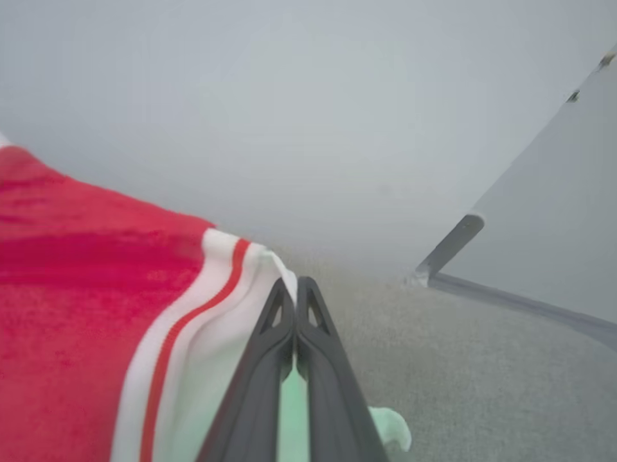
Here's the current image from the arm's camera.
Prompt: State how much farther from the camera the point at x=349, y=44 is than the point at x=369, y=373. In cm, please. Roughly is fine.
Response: 4 cm.

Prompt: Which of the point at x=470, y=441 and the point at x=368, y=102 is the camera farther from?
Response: The point at x=368, y=102.

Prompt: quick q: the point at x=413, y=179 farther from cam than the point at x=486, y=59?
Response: Yep.

